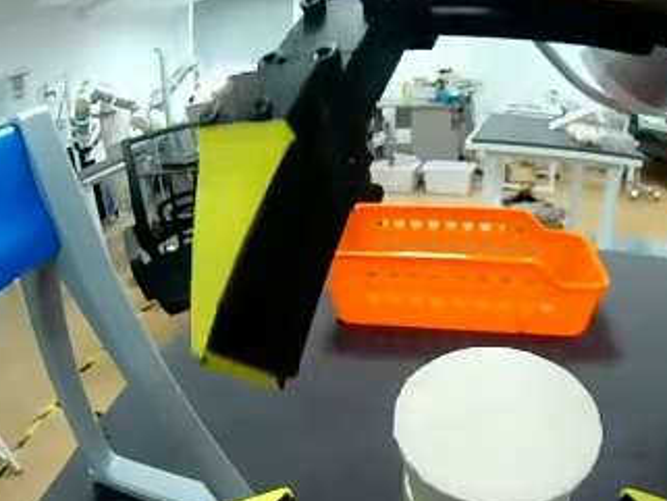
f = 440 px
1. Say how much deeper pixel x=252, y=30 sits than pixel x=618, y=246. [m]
Estimated 3.200 m.
